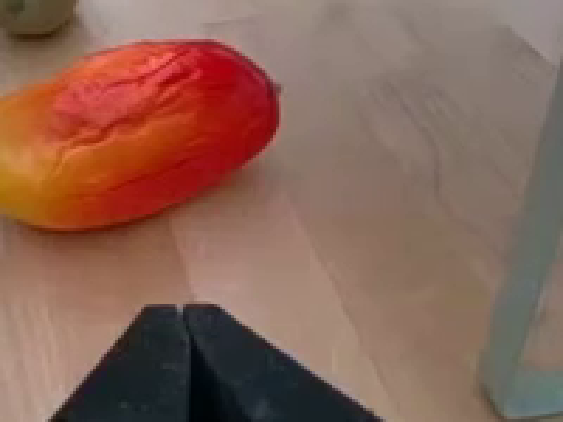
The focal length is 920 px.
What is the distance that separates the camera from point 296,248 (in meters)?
0.334

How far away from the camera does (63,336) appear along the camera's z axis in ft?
0.960

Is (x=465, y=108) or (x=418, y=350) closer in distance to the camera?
(x=418, y=350)

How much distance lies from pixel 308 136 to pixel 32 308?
0.144 meters

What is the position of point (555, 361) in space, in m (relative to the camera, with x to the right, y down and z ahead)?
(0.081, 0.046, 0.302)

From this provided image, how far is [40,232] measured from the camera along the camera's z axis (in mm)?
330

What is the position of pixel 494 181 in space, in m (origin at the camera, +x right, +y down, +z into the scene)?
(0.078, -0.012, 0.371)

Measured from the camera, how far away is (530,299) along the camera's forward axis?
25.8 cm

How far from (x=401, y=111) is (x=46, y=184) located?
0.548ft

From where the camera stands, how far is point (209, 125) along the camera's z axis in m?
0.327

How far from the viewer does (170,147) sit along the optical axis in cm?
31.9

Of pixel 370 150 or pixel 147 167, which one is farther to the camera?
pixel 370 150

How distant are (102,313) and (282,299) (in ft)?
0.200

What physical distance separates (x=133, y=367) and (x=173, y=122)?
240 mm

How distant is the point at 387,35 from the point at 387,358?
205mm

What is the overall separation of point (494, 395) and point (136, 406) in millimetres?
223

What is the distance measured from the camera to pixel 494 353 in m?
0.278

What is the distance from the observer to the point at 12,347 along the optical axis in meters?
0.286

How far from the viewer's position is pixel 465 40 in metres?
0.453

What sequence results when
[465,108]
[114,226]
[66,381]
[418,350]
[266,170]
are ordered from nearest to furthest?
1. [66,381]
2. [418,350]
3. [114,226]
4. [266,170]
5. [465,108]

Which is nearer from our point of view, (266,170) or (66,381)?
(66,381)

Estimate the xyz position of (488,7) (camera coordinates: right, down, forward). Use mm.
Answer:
(100, -103, 482)

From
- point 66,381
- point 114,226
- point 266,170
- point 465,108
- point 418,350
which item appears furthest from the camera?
point 465,108
